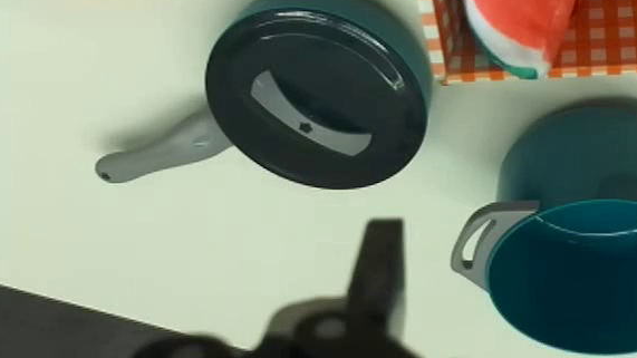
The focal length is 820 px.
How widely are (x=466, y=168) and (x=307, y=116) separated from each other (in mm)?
104

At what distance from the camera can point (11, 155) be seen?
1.773 feet

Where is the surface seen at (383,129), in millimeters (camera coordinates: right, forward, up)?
(33, 412, 25)

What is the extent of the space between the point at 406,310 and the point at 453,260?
12.3 centimetres

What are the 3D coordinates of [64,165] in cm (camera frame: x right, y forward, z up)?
(-15.2, 53.6, 0.9)

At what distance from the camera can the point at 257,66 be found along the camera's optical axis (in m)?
0.41

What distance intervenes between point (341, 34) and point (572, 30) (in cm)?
12.2

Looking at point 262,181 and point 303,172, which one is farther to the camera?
point 262,181

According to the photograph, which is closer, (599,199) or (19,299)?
(599,199)

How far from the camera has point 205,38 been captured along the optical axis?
439 millimetres

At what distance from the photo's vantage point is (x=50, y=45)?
0.47 m

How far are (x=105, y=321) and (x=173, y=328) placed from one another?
0.36 m

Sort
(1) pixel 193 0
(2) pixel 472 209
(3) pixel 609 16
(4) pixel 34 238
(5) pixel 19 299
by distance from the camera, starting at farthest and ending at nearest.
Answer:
(5) pixel 19 299
(4) pixel 34 238
(2) pixel 472 209
(1) pixel 193 0
(3) pixel 609 16

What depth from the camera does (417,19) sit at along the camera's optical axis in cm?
39.9

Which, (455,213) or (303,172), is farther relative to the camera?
(455,213)

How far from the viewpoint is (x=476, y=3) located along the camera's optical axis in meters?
0.27

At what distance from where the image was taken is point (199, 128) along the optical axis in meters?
0.46

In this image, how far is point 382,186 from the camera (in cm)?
48.2

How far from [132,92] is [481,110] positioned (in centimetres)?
19.5

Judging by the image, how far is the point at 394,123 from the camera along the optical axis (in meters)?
0.41

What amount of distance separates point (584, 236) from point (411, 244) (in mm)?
110

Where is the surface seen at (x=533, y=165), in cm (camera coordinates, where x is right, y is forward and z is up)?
(10.7, 39.6, 0.6)

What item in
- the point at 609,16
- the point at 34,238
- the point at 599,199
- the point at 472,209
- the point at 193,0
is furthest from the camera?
the point at 34,238
